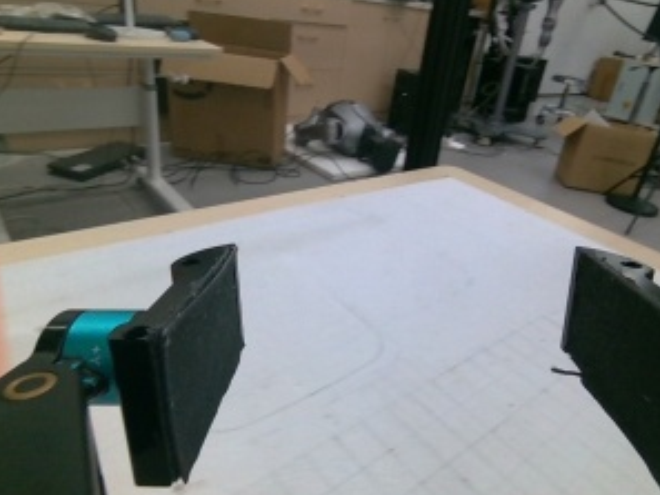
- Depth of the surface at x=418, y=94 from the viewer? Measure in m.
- 1.44 meters
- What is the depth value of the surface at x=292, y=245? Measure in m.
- 0.45 meters
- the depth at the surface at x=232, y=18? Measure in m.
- 2.30 meters
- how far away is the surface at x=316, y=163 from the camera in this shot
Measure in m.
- 2.48 meters
